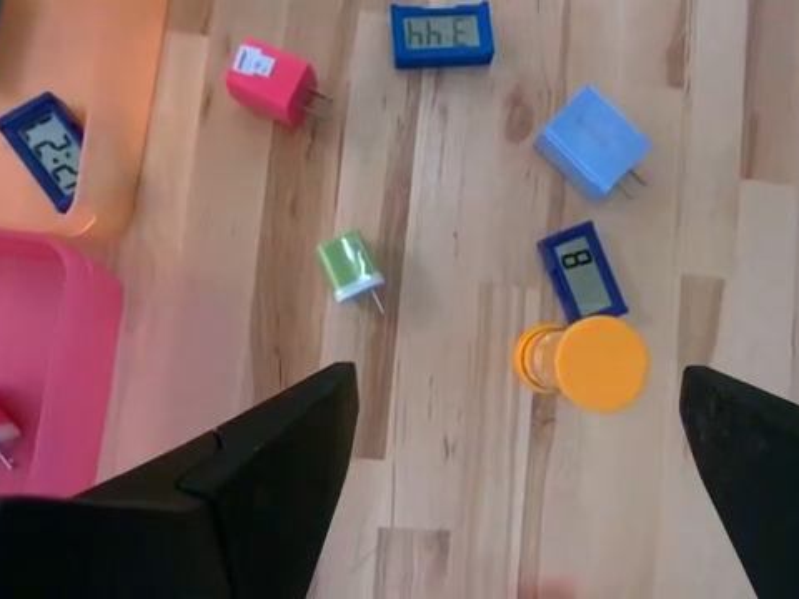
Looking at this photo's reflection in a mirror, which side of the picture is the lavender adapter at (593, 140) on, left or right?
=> left
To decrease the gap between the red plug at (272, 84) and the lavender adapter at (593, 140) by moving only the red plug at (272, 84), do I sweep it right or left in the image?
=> right
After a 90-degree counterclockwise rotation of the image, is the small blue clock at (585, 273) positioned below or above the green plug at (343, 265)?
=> above
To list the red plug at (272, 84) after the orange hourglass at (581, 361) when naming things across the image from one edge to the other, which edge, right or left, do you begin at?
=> right
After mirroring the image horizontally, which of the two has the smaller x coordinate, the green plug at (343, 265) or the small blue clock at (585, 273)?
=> the small blue clock
